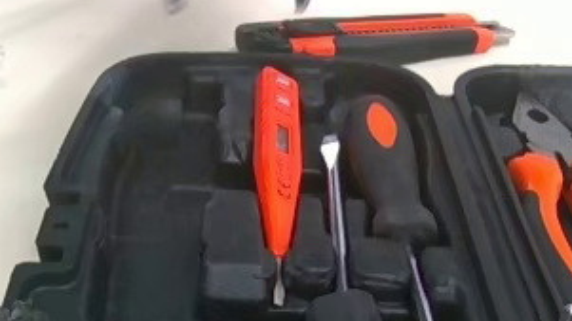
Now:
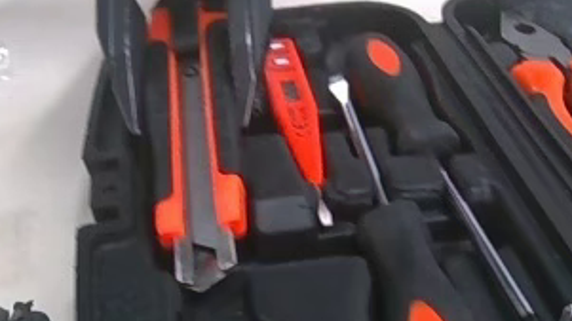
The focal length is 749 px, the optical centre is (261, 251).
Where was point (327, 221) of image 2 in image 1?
[279, 297]
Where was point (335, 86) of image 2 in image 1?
[326, 147]
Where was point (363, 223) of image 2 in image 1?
[314, 307]
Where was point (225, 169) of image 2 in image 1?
moved
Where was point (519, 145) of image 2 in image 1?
[496, 248]
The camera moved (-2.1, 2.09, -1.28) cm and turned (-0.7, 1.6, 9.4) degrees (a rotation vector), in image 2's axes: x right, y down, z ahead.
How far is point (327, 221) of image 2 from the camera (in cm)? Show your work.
Same point in image 1: (279, 297)
Lens distortion: small
With the camera's turn undone = (279, 297) rotated by (0.7, -1.6, -9.4) degrees = (265, 286)
Shift in y = 286 - 221 = 65 px
Pixels from centre = 286 - 251 = 35 px
Depth = (focal length · move down - pixels from centre · move ahead) / shift = (749 · 2.09 - 35 · (-1.28)) / 65 = (1565.41 - (-44.8)) / 65 = 1610.21 / 65 = 24.8 cm
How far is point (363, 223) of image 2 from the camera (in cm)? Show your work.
Same point in image 1: (314, 307)
Lens distortion: small
With the camera's turn undone = (314, 307) rotated by (0.7, -1.6, -9.4) degrees = (301, 290)
Shift in y = 290 - 223 = 67 px
Pixels from centre = 290 - 251 = 39 px
Depth = (focal length · move down - pixels from centre · move ahead) / shift = (749 · 2.09 - 39 · (-1.28)) / 67 = (1565.41 - (-49.92)) / 67 = 1615.33 / 67 = 24.1 cm
